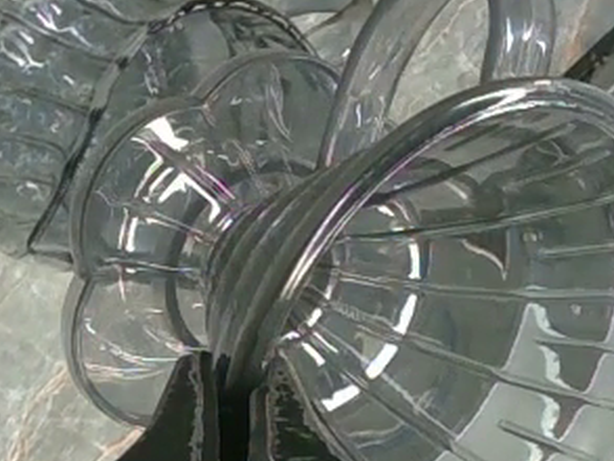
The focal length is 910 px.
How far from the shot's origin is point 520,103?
5.78 inches

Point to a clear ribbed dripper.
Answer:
[489, 323]

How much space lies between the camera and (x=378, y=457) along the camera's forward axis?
0.188 metres

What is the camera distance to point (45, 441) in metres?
0.334

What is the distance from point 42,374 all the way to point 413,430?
7.15 inches

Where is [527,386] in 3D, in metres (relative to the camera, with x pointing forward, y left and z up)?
(0.189, -0.045, -0.032)

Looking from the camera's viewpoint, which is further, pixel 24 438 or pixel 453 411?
pixel 24 438

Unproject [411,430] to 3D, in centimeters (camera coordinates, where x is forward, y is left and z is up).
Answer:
(19.1, -2.2, -4.2)

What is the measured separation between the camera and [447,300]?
0.190 m

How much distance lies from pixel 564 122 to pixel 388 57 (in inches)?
1.26

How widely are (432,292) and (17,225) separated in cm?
16.9

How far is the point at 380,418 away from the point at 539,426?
1.28 inches

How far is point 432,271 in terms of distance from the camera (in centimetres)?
18.9

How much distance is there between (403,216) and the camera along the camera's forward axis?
183 millimetres

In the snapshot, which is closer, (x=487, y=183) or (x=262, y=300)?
(x=262, y=300)

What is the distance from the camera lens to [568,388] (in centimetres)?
18.8

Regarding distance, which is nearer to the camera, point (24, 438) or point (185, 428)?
point (185, 428)

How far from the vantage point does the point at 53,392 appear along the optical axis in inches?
13.03
